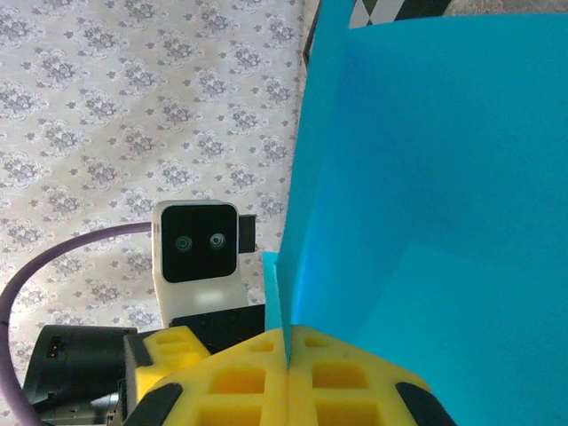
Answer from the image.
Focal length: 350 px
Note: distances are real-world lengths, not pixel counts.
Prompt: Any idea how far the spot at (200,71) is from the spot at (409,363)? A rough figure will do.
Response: They're about 62 centimetres apart.

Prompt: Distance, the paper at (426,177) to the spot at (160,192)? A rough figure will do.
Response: Around 59 centimetres.

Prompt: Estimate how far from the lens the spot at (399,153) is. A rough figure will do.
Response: I'd estimate 14 centimetres.

